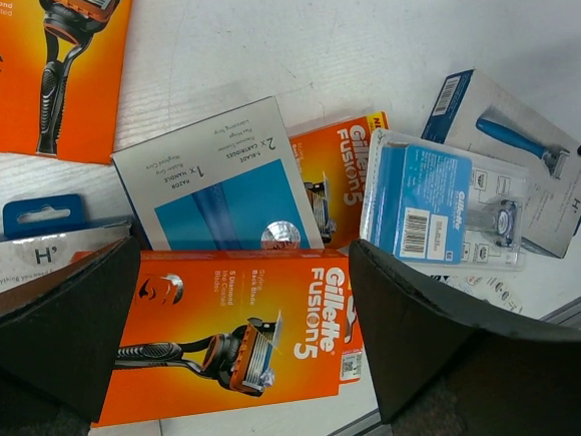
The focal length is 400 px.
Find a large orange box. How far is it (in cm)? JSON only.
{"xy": [236, 330], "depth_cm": 24.6}
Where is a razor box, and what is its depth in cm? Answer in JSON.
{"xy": [477, 117], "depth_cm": 34.5}
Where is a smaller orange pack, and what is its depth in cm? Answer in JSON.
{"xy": [333, 152], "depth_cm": 31.9}
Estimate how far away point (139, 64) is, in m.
0.29
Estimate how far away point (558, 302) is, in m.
0.45
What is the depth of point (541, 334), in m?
0.06
